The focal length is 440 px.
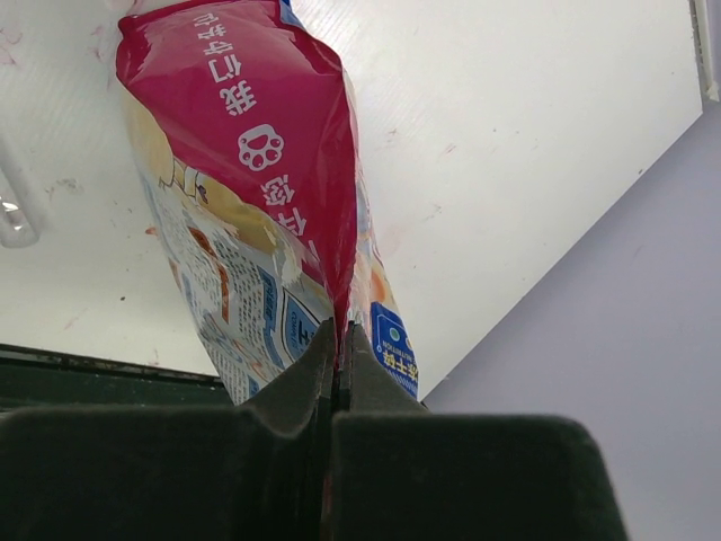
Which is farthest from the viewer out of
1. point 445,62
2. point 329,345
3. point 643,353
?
point 643,353

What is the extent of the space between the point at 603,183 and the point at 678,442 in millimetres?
402

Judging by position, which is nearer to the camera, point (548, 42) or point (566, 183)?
point (548, 42)

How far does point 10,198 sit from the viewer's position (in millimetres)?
320

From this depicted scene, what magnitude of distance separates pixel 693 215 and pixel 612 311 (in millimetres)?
196

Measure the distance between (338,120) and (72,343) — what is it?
39.2 cm

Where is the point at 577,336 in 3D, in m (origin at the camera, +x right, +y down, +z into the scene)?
(0.372, 0.105, 0.763)

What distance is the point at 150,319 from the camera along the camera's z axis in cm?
44.7

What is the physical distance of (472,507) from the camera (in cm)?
3.0

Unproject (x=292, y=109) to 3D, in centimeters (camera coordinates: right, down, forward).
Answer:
(-2.7, -6.4, 17.0)

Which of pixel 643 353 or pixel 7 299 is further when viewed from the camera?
pixel 643 353

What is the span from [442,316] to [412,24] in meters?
0.441

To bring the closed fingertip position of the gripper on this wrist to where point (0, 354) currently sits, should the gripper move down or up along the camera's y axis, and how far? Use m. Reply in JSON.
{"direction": "down", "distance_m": 0.052}

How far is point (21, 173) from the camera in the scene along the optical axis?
1.032 feet

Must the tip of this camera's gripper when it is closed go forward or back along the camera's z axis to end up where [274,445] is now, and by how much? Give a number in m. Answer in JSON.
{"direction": "back", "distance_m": 0.106}

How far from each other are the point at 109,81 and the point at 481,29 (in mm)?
327

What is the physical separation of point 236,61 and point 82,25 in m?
0.172

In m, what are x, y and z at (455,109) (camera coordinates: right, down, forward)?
(0.097, -0.175, 0.464)

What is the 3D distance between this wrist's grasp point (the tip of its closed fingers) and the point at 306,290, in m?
0.024

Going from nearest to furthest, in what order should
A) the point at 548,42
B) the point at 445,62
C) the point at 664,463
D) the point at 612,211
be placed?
the point at 445,62 < the point at 548,42 < the point at 664,463 < the point at 612,211

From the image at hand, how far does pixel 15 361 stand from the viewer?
40.6 centimetres

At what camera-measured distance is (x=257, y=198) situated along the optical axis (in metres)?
0.165

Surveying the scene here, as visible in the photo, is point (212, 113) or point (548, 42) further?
point (548, 42)

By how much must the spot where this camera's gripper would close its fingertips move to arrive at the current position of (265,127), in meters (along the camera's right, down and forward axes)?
(-0.032, -0.076, 0.022)

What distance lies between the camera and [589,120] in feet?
1.904

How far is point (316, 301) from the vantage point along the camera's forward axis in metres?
0.161

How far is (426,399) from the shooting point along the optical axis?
91.6 centimetres
